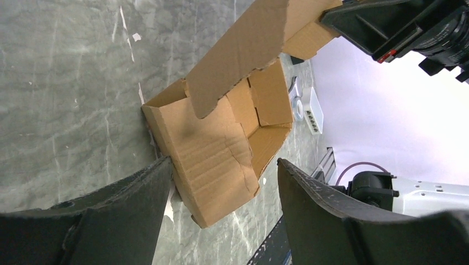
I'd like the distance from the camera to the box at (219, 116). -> 16.4 cm
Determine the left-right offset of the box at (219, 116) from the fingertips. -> 0.4 cm to the left
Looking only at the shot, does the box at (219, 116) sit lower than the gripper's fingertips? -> no
